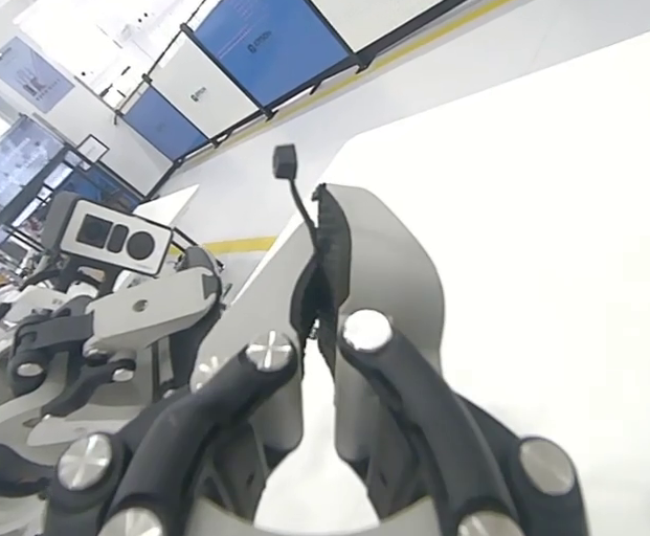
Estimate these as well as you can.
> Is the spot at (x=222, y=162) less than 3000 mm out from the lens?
No
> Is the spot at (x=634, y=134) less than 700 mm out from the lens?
Yes
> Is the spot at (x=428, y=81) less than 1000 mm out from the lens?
No
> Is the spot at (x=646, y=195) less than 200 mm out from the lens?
No
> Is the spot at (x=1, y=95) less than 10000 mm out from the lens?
Yes
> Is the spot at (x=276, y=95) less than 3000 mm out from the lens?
No
